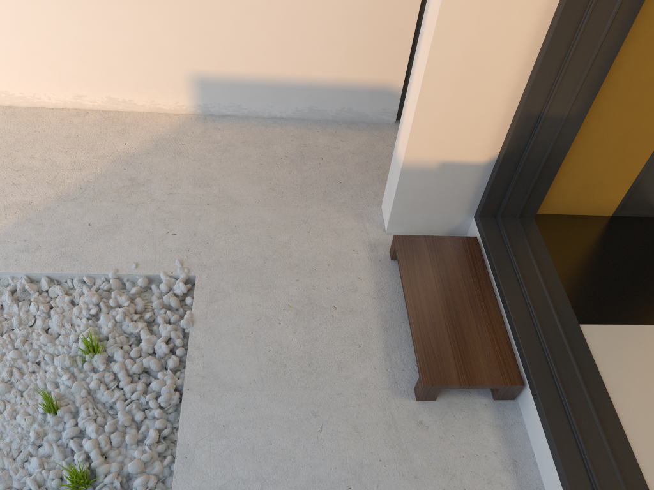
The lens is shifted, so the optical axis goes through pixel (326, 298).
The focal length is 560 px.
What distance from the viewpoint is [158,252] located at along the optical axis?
224 centimetres

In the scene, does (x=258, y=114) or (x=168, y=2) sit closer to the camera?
(x=168, y=2)

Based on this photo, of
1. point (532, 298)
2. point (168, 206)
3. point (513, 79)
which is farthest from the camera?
point (168, 206)

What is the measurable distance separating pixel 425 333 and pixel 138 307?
105cm

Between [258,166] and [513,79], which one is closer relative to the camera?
[513,79]

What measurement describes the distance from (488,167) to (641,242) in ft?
2.46

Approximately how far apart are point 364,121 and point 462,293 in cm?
127

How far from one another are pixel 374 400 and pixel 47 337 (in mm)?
1147

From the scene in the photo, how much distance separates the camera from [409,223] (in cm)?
240

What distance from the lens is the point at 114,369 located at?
1.87 meters

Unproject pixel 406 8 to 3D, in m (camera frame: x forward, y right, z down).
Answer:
(2.51, 0.35, -1.29)

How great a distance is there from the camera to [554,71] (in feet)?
6.07

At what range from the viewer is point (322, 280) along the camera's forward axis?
7.30 feet

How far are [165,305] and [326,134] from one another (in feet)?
4.15

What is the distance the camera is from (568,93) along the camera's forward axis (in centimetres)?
191

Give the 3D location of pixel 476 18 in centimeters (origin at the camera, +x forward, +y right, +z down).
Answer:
(174, 46, -86)

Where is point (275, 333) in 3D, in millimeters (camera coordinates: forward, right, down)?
(2045, -186, 127)

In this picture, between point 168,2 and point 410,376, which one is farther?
point 168,2

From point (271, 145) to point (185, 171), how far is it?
45 centimetres

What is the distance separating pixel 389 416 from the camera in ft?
6.15

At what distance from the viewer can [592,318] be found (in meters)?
2.05

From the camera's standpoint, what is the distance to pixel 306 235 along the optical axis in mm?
2379

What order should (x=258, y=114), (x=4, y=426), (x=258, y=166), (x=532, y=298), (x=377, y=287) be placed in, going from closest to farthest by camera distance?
(x=4, y=426), (x=532, y=298), (x=377, y=287), (x=258, y=166), (x=258, y=114)
